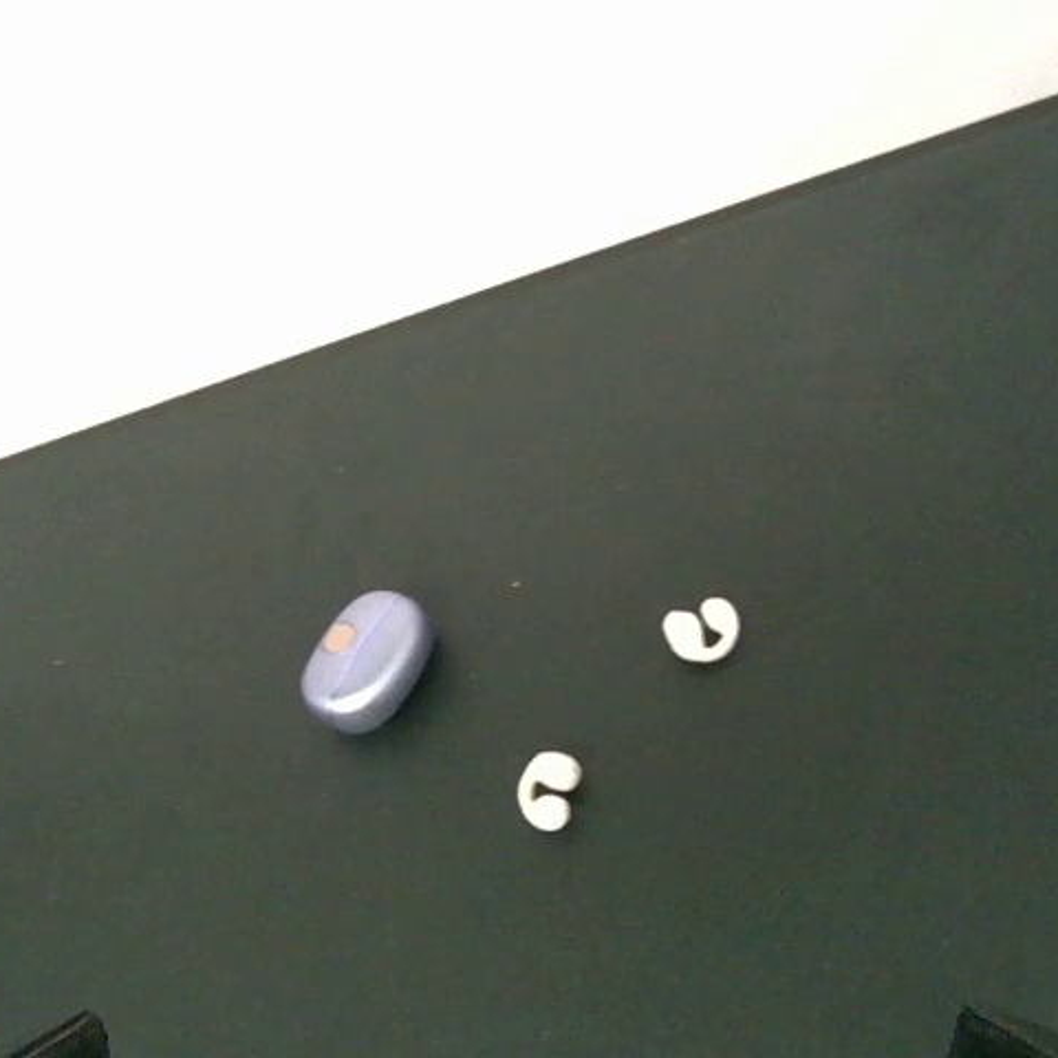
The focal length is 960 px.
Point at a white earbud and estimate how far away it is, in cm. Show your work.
Pixel: (552, 772)
Edges: (536, 827), (557, 752)
Span in the image = √((557 − 536)² + (827 − 752)²) = 78 px
Physical span ≈ 2.7 cm
Depth = focal length × physical span / span in the image = 960 × 2.7 / 78 = 33.2 cm
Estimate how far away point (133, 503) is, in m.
0.557
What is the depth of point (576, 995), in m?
0.308
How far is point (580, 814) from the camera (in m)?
0.347
